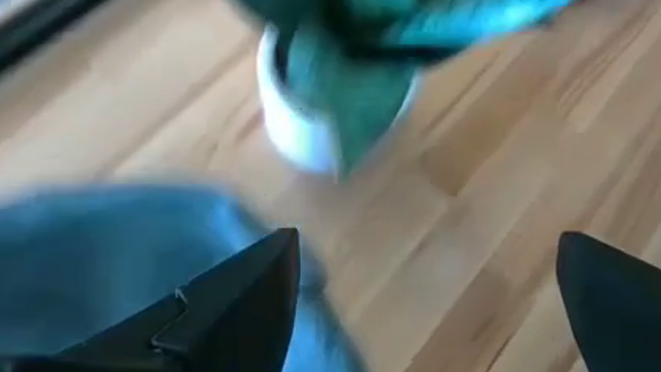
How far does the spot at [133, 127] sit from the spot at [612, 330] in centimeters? 33
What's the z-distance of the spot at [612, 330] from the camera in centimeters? 8
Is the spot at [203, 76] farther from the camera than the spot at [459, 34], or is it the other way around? spot at [203, 76]
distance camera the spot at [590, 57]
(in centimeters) 40
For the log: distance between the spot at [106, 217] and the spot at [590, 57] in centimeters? 38
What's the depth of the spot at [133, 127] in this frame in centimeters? 36
